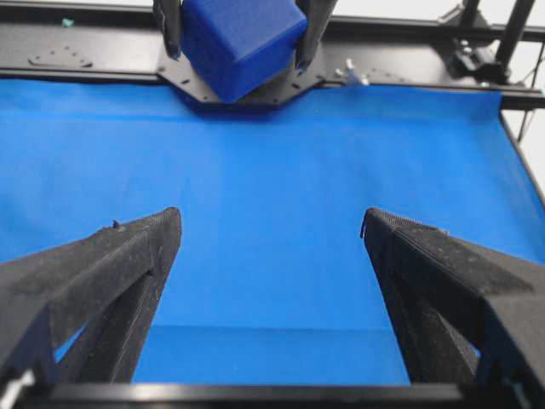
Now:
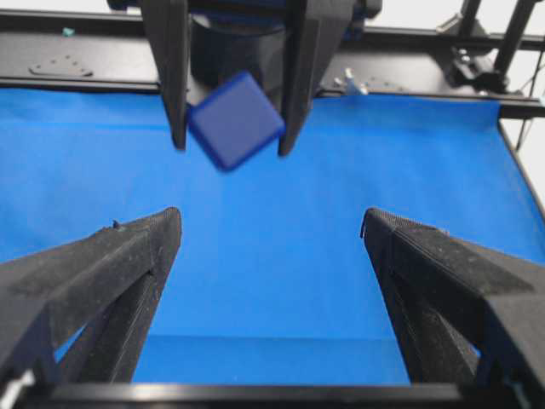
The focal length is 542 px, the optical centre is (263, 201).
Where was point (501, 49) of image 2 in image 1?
[503, 41]
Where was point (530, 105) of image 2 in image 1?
[531, 96]
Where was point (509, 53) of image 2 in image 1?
[511, 44]
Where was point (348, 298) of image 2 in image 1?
[349, 289]
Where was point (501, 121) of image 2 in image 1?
[503, 112]
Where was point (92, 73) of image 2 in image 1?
[91, 64]
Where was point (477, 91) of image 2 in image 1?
[478, 82]
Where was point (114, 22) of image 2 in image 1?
[114, 13]
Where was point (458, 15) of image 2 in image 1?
[460, 6]
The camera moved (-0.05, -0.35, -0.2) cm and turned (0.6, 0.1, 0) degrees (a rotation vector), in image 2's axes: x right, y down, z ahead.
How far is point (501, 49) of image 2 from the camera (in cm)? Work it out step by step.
Same point in image 1: (503, 41)
Lens distortion: small
Without the rotation = (503, 41) rotated by (-0.6, -0.1, 0) degrees = (501, 47)
Parallax in y = 47 - 49 = -2 px, too small to triangulate
Depth ≈ 67.1 cm
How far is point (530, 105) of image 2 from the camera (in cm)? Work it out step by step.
Same point in image 1: (531, 96)
Lens distortion: small
Without the rotation = (531, 96) rotated by (-0.6, -0.1, 0) degrees = (529, 102)
Parallax in y = 102 - 105 = -3 px, too small to triangulate
Depth ≈ 62.0 cm
